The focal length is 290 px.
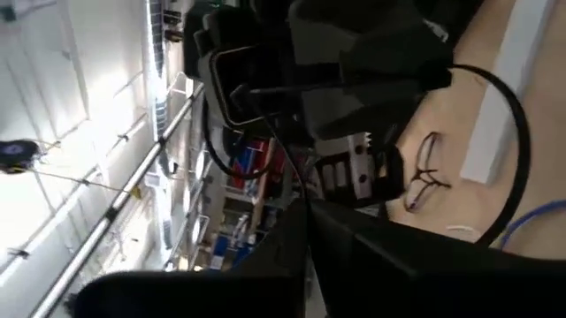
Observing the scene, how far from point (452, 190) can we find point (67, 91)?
3634mm

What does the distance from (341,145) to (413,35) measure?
3.91 inches

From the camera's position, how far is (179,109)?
4.81 m

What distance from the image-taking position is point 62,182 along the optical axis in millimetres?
3090

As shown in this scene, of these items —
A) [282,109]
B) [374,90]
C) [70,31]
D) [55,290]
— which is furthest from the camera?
[70,31]

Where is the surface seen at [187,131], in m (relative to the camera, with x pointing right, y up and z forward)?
(-1.702, 0.529, 4.979)

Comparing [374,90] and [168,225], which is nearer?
[374,90]

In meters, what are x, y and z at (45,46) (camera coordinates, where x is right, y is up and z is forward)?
(-2.182, 1.052, 2.583)

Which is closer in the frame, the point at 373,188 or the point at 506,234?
the point at 373,188

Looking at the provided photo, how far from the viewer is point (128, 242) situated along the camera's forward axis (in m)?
4.34

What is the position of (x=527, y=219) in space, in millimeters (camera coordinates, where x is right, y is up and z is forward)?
(255, -61, 298)

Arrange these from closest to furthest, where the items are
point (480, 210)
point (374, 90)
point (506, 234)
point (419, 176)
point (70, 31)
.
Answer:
point (374, 90), point (506, 234), point (480, 210), point (419, 176), point (70, 31)

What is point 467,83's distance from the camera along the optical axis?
17.44 inches

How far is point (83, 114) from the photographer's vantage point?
3232 millimetres

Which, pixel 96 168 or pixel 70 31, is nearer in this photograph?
pixel 70 31

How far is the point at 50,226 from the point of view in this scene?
3.00 metres

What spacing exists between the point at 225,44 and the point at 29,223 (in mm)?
3641

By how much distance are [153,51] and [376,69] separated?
14.607 ft

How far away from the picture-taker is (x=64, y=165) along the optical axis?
10.101ft

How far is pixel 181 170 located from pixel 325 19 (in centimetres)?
519.2

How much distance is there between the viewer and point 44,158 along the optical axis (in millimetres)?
2825

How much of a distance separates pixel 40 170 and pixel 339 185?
356.0 centimetres

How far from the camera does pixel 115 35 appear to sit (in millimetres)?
3381
